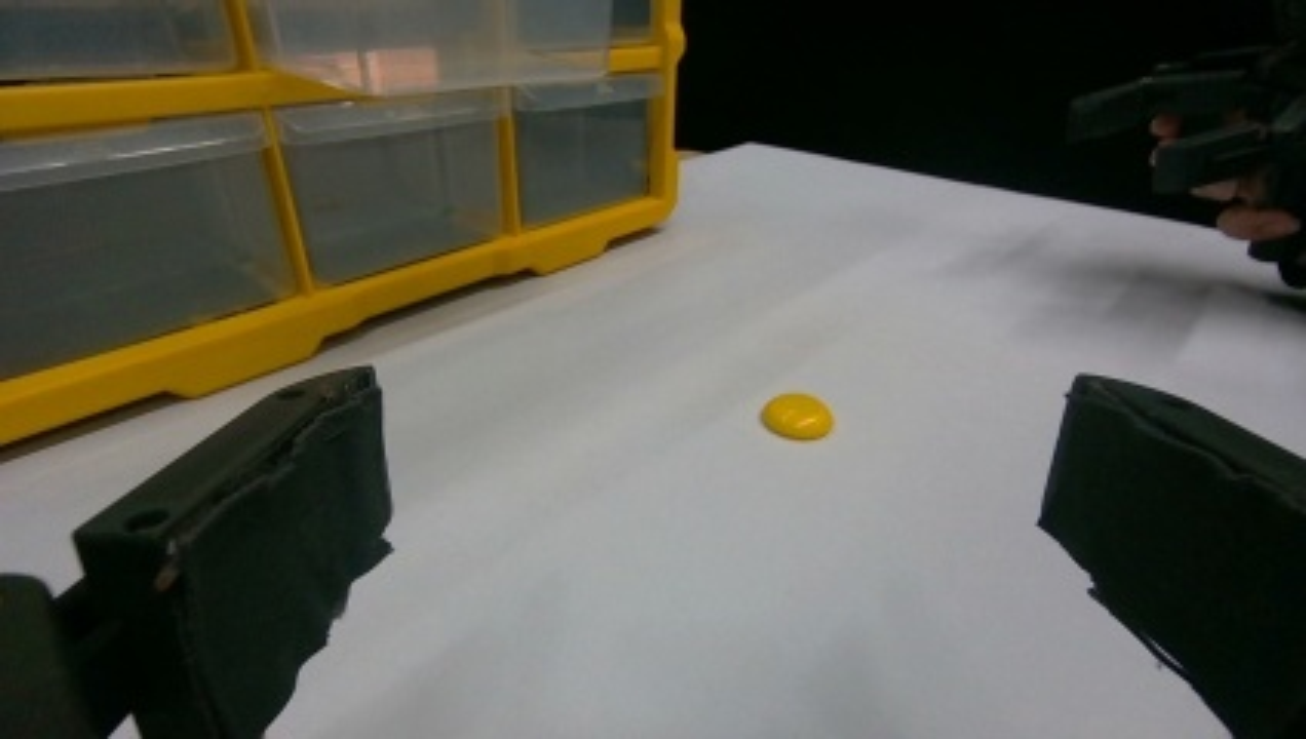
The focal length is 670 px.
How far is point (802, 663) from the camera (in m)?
0.177
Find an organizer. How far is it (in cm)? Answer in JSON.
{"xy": [284, 167], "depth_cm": 28.1}
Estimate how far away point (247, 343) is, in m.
0.283
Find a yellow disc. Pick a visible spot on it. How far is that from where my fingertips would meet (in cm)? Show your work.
Where the fingertips would meet: at (710, 414), depth ~ 11.4 cm
Yellow disc: at (796, 414), depth ~ 27.2 cm
Ahead = object depth - fingertip depth = 27.2 - 11.4 = 15.8 cm
Right of the fingertips ~ 4.8 cm
Down from the fingertips ~ 1.0 cm
Distance = sqrt(ahead**2 + right**2 + down**2) = sqrt(15.8**2 + 4.8**2 + 1.0**2) = 16.5 cm
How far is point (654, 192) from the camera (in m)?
0.460
